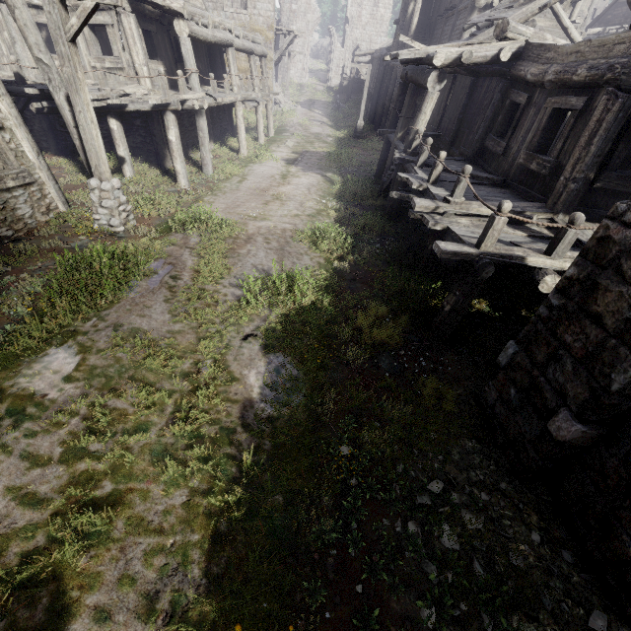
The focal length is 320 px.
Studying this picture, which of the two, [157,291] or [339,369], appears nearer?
[339,369]

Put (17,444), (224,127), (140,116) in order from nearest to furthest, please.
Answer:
(17,444) → (140,116) → (224,127)

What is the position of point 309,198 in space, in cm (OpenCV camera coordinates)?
(-25, -448, 1209)

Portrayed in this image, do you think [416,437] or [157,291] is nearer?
[416,437]

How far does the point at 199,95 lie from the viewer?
39.3 ft

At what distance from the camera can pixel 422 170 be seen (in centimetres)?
912

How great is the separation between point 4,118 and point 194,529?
9.90 metres

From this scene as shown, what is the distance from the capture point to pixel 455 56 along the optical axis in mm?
9023

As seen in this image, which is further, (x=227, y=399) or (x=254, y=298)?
(x=254, y=298)

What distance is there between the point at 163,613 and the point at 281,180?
13.7 m

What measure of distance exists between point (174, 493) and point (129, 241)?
636 cm

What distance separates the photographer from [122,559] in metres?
2.91

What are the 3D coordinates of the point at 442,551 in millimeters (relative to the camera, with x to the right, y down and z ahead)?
(1356, 2527, 3377)

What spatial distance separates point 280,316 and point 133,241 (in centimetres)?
444

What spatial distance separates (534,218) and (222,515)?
7.77 m

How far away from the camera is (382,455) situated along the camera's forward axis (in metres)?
4.17

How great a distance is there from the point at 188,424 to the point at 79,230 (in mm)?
7267

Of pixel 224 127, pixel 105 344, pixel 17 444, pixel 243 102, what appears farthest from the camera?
pixel 224 127

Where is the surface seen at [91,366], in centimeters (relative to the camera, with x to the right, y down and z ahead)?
(-327, 74, 460)

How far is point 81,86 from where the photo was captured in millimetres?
6762

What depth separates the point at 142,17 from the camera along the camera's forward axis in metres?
12.2

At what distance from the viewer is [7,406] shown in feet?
13.0

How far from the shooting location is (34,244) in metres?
7.25
